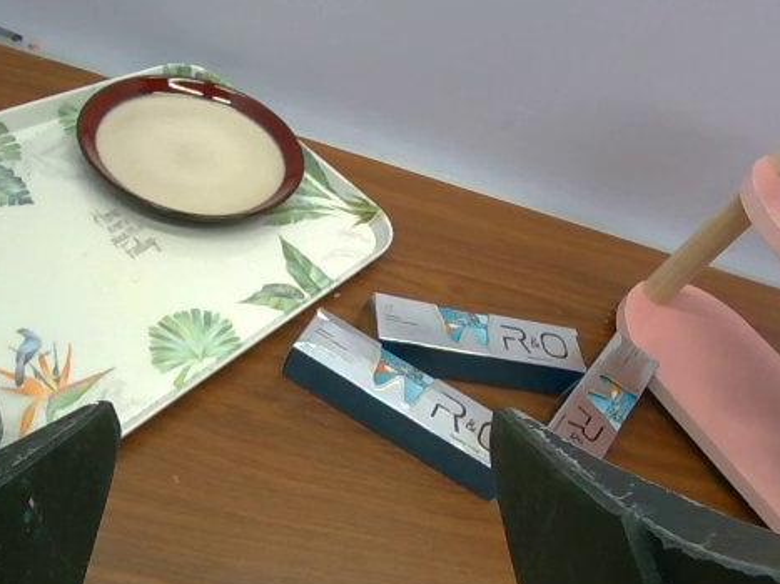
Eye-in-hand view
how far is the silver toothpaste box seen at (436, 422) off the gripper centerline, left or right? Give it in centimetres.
For the fingers to line up with the silver toothpaste box seen at (436, 422), the hand should shift 8.0 cm to the right.

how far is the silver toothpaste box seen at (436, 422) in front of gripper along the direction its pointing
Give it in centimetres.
Looking down the gripper's axis, the fingertips are behind the silver toothpaste box seen at (436, 422) by 17.4 cm.

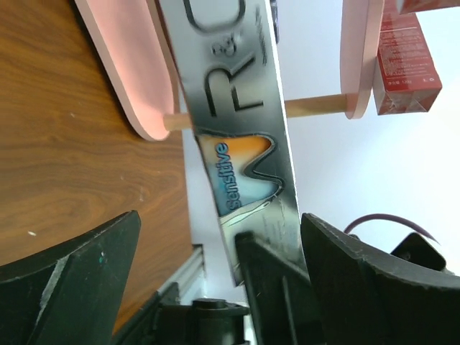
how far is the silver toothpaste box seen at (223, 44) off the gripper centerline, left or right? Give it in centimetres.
For the fingers to line up with the silver toothpaste box seen at (223, 44), the hand should shift 0.3 cm to the right.

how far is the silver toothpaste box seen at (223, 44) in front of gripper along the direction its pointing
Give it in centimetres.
Looking down the gripper's axis, the fingertips are behind the silver toothpaste box seen at (223, 44) by 4.8 cm.

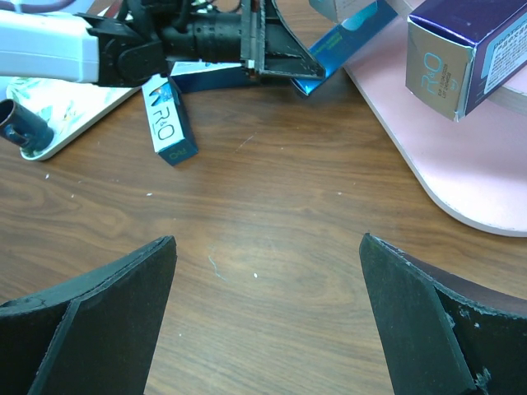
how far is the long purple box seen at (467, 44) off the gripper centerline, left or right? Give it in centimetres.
For the fingers to line up with the long purple box seen at (467, 44), the hand should shift 8.9 cm to the right.

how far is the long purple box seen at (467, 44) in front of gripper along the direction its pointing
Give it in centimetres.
Looking down the gripper's axis, the fingertips are behind the long purple box seen at (467, 44) by 6.4 cm.

